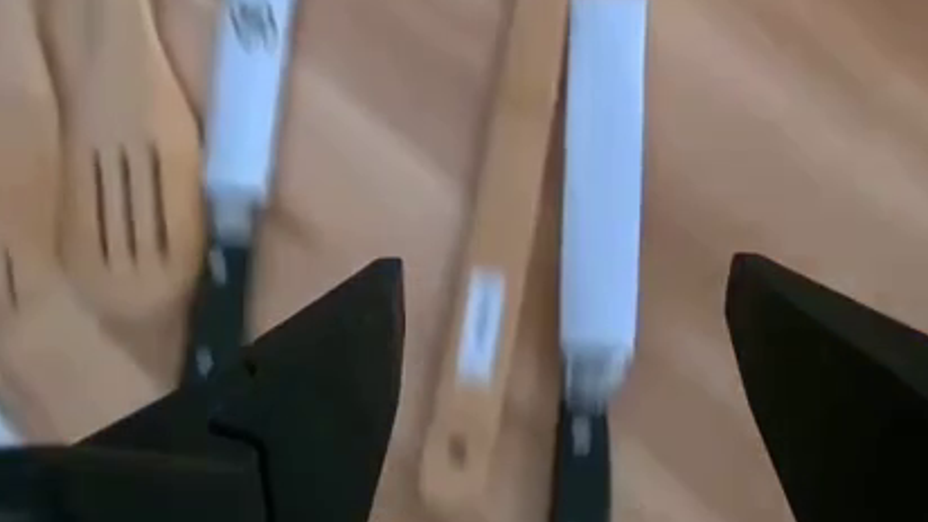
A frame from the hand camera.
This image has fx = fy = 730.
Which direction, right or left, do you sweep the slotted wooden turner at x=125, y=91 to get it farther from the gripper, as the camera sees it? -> Left.
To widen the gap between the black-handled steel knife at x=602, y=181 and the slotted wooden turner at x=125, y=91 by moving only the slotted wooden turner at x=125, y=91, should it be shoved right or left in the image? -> Left.
